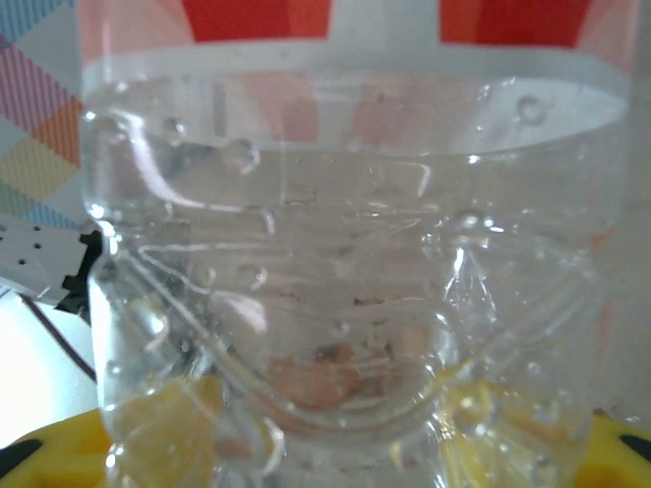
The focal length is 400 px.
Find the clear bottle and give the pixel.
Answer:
(346, 304)

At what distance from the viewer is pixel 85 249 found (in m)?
0.387

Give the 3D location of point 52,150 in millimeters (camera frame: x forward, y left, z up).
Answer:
(607, 412, 145)

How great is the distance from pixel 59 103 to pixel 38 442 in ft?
2.134

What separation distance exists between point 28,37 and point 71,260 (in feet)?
1.117

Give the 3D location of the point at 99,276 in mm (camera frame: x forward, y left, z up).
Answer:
(370, 206, -29)

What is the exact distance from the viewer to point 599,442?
0.202 feet

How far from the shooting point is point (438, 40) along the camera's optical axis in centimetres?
24.4

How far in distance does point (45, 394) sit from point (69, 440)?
0.600m

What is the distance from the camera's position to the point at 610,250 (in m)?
0.328

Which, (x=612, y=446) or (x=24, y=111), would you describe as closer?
(x=612, y=446)

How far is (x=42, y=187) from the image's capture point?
0.635m

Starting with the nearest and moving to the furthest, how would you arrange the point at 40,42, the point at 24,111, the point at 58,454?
1. the point at 58,454
2. the point at 40,42
3. the point at 24,111

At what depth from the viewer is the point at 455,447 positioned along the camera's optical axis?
76mm

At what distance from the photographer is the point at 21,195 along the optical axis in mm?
630

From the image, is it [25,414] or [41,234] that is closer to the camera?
[41,234]

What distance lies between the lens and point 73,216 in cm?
69.1

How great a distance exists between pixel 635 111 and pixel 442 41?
0.260 meters
